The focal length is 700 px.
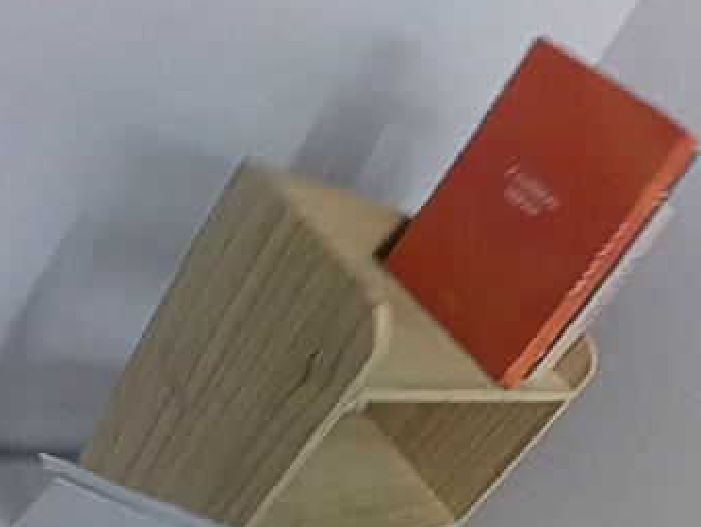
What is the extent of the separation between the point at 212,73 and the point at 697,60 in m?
0.68

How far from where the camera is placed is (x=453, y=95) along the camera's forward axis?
86.9 cm

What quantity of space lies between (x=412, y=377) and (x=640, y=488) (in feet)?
1.75

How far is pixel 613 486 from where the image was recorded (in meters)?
0.88

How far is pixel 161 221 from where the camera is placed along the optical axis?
72.3 centimetres

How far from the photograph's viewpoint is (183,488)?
52.1 cm

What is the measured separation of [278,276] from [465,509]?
449mm

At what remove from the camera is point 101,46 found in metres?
0.57

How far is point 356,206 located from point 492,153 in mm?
134

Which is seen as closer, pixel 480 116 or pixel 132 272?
pixel 132 272

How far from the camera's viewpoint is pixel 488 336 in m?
0.61

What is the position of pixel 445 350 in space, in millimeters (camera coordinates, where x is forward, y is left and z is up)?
(592, -81, -74)

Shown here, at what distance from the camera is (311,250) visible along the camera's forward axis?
0.47 meters

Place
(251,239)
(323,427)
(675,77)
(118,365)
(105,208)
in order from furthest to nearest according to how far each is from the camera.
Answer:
(675,77)
(118,365)
(105,208)
(251,239)
(323,427)

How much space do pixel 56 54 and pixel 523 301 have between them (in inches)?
17.92

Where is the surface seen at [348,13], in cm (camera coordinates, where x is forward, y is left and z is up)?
(70.3, 0.0, 26.1)

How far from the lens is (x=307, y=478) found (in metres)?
0.70

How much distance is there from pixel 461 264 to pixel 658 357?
16.09 inches

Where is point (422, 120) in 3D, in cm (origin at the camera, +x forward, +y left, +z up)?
(86.4, -9.1, 17.9)

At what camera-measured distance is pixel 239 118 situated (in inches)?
27.69

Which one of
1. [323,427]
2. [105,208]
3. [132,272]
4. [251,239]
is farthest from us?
[132,272]

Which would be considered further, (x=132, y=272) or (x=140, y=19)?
(x=132, y=272)

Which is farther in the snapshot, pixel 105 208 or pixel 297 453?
pixel 105 208
